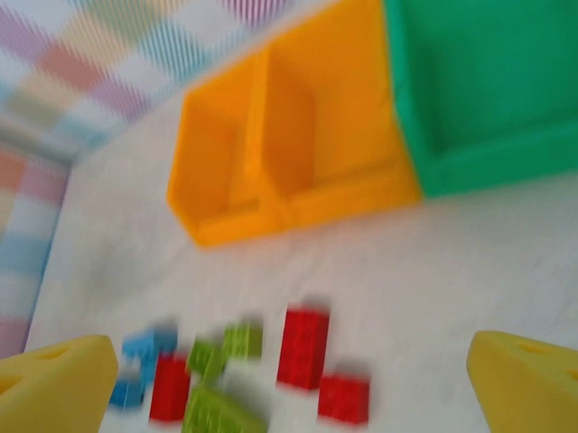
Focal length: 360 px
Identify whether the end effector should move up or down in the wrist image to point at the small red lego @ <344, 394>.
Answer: Nudge it down.
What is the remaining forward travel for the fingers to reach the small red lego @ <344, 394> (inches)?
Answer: Estimated 4.1in.
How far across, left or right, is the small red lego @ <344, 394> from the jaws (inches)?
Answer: 1.6in right or so.
